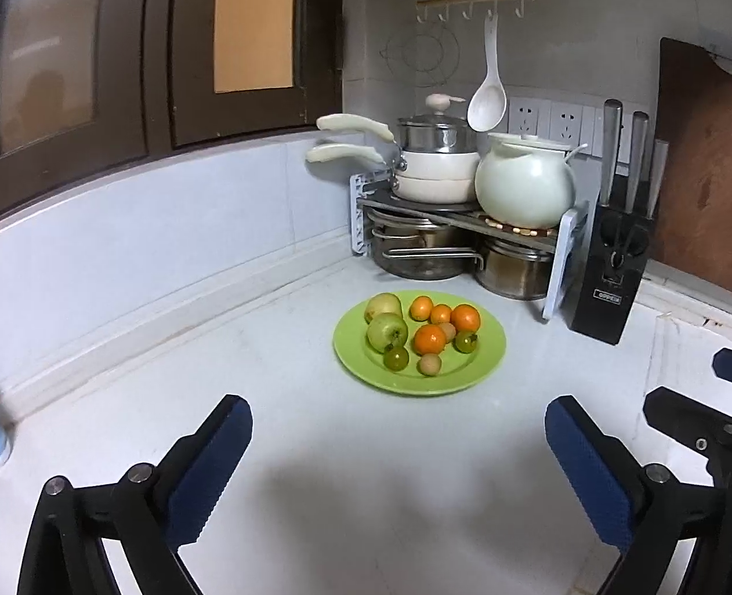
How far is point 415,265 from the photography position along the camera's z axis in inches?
24.11

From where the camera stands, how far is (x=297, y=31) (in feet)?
1.754

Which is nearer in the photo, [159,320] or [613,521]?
[613,521]

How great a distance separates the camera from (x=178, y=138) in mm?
465

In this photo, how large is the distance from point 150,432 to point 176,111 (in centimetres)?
45.3

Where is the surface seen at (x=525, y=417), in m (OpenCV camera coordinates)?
(0.169, 0.130, 0.340)

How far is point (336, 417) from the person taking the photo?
36.2 cm

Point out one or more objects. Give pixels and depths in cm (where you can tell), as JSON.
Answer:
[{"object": "black knife block", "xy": [612, 274], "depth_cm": 40.3}, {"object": "green plate", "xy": [484, 367], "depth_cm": 39.3}, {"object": "wooden cutting board", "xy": [716, 170]}, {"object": "white kettle", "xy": [525, 187], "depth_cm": 42.7}]

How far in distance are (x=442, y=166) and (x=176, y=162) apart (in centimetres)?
41.1

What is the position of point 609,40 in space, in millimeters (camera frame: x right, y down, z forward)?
(397, -438, 375)

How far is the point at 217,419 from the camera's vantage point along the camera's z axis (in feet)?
0.311

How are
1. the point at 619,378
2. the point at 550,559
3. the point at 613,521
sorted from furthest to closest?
1. the point at 619,378
2. the point at 550,559
3. the point at 613,521

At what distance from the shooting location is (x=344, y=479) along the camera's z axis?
0.965 ft

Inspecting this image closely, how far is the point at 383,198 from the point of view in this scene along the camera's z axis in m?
0.619

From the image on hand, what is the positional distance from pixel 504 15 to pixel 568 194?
0.334m

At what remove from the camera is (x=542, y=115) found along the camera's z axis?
0.533 meters

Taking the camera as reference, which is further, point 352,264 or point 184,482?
point 352,264

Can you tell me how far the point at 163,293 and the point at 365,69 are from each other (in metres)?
0.540
